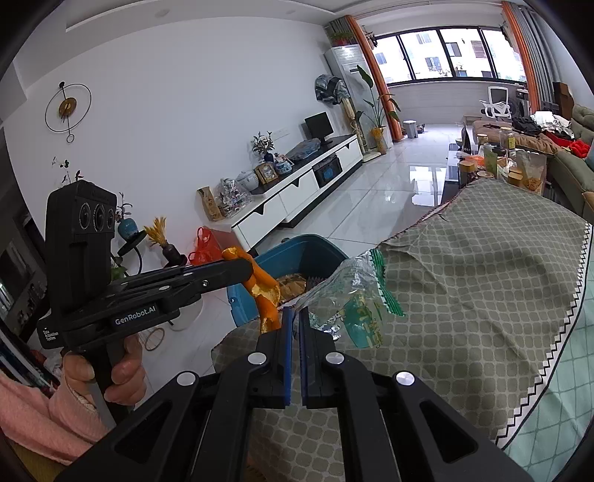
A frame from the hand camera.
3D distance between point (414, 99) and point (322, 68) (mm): 2016
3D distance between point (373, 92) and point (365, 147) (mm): 842
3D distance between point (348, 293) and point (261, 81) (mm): 2424
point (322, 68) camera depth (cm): 231.4
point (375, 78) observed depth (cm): 236.2
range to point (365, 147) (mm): 2712
